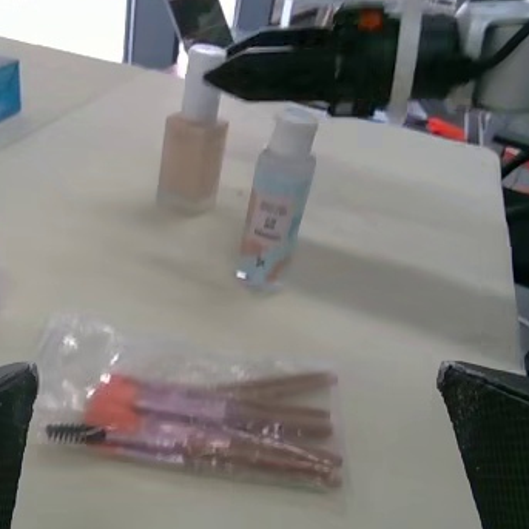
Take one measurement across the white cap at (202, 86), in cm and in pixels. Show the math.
Physical size ~ 4.7 cm
Edge pixels: (198, 121), (207, 44)
Size in the image = sqrt((207 - 198)**2 + (121 - 44)**2) = 78 px
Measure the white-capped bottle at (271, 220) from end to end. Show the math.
Physical size ~ 10.6 cm
Edge pixels: (255, 287), (300, 108)
Size in the image = sqrt((300 - 255)**2 + (287 - 108)**2) = 185 px
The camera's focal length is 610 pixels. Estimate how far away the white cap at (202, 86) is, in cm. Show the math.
Depth = focal length * physical size / size in the image = 610 * 4.7 / 78 = 36.8 cm
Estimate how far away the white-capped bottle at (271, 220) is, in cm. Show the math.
Depth = focal length * physical size / size in the image = 610 * 10.6 / 185 = 35.0 cm
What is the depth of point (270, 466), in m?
0.252
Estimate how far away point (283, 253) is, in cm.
35.5
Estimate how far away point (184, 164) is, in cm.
41.2
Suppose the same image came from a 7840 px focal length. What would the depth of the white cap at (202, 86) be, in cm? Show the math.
Depth = focal length * physical size / size in the image = 7840 * 4.7 / 78 = 472.4 cm
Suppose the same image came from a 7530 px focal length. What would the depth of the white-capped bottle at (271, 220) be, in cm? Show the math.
Depth = focal length * physical size / size in the image = 7530 * 10.6 / 185 = 431.4 cm
